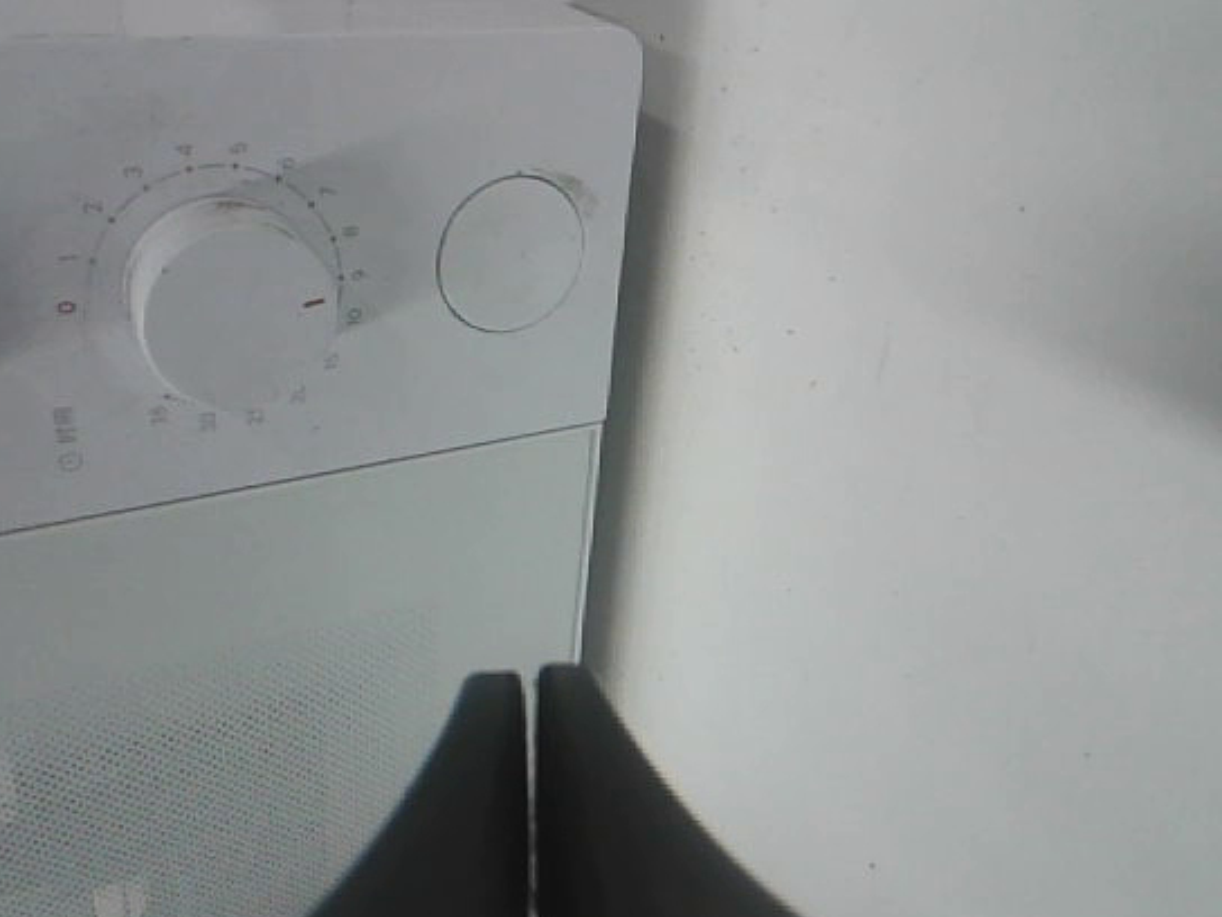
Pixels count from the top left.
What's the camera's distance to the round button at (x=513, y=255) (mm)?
244 millimetres
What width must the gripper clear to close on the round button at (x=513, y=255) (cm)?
3.4 centimetres
